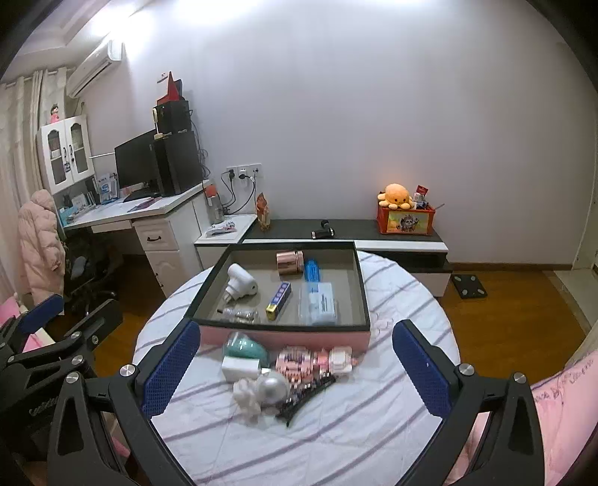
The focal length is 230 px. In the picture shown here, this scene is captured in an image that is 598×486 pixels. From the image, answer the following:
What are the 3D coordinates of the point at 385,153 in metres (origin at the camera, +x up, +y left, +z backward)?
(0.618, -0.548, -1.211)

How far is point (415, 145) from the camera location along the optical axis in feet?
3.750

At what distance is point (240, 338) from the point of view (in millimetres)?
300

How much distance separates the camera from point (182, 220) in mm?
1193

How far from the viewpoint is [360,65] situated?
3.104 feet

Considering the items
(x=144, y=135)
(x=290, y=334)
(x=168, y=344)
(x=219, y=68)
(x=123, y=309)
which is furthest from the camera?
(x=123, y=309)

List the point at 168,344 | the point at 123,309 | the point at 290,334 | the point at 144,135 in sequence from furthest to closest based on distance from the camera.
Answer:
the point at 123,309 > the point at 144,135 > the point at 290,334 > the point at 168,344

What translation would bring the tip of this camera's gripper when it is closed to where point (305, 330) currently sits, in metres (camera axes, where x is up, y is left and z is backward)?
(-0.062, -0.014, -0.169)

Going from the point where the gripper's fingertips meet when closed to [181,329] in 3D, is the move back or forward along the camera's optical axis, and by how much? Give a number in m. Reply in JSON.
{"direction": "back", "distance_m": 0.037}

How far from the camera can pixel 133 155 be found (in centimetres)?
126.5

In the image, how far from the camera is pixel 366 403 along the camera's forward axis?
0.238 m

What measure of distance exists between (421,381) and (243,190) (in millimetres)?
1538

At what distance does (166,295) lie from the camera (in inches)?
54.91

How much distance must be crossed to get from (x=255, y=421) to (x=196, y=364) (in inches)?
5.30

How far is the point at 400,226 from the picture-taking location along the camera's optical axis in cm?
121.5

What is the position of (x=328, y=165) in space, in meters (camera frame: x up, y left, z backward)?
(0.551, -0.207, -1.314)

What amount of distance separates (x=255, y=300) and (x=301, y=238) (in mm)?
881

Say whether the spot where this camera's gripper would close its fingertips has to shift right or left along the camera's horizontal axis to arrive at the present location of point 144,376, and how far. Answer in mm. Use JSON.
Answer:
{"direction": "left", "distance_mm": 54}

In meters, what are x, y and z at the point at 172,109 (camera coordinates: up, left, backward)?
(0.846, 0.706, -0.992)

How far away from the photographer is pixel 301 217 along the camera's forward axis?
4.965ft

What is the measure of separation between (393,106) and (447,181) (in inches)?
23.19

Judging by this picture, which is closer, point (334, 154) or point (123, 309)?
point (334, 154)

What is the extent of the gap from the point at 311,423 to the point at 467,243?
1.746 meters

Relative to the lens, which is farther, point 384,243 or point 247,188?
point 247,188

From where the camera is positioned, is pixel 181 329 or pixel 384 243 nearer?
pixel 181 329

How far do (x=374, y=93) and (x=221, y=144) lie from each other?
1008 mm

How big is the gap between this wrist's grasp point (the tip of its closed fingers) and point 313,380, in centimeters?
19.4
